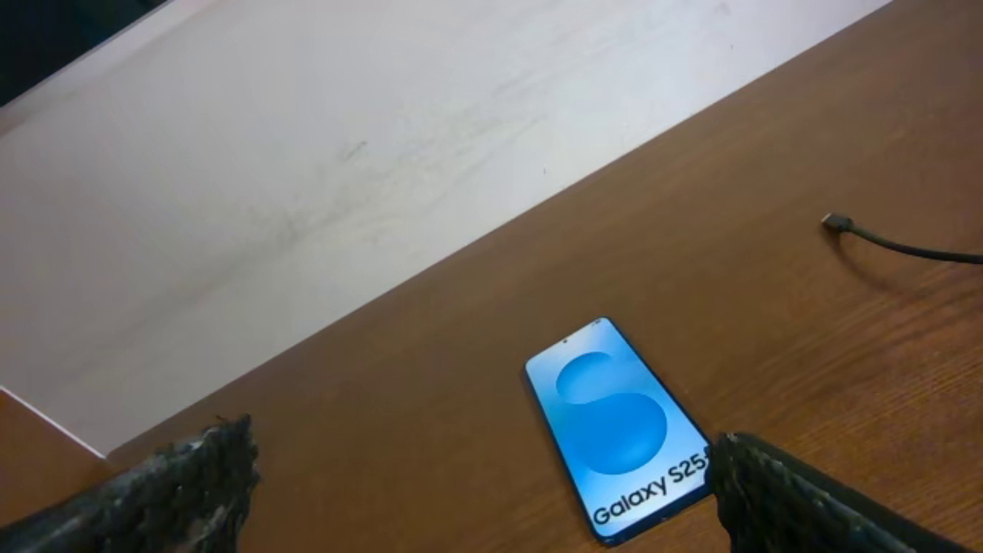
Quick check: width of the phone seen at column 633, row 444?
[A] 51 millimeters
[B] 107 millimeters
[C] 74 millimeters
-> [C] 74 millimeters
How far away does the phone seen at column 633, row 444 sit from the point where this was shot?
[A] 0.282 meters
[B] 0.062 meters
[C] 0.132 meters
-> [A] 0.282 meters
